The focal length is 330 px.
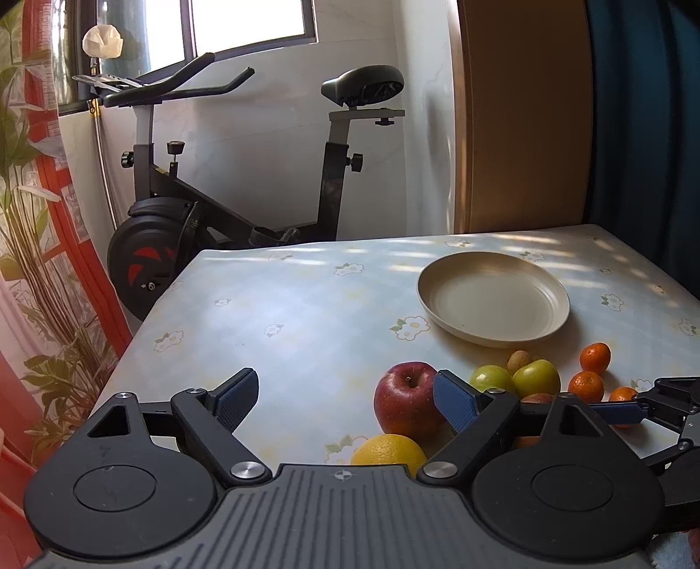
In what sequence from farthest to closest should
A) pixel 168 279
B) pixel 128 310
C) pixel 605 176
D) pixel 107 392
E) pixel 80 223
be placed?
pixel 128 310 > pixel 168 279 > pixel 80 223 > pixel 605 176 > pixel 107 392

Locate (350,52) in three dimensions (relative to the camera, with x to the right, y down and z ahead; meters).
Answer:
(0.013, -0.816, 0.875)

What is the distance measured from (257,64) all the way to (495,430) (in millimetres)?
1199

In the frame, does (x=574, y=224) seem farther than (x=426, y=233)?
No

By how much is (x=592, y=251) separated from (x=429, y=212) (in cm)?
49.5

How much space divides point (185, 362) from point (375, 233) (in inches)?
39.47

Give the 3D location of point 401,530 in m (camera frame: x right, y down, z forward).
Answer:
(0.009, 0.039, 0.044)

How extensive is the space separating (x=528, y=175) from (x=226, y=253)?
2.027 ft

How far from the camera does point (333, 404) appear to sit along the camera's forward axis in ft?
0.940

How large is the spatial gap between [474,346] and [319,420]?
0.178m

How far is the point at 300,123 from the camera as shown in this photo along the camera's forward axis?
100.9 cm

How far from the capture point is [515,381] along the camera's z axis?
0.247m

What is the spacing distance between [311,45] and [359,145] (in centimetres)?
41.0

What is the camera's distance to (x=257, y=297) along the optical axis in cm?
45.1

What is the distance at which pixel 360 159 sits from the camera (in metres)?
0.820

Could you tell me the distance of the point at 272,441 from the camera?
0.841 feet

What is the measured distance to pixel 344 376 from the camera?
1.032 ft

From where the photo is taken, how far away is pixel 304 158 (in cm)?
107.8

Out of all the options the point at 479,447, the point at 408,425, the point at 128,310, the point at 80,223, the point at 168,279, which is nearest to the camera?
the point at 479,447

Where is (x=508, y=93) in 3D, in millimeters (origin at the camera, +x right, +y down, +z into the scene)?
(295, -369, 458)

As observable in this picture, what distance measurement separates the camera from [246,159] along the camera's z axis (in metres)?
1.065

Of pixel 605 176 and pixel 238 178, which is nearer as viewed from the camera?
pixel 605 176

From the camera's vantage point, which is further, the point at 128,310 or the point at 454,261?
the point at 128,310
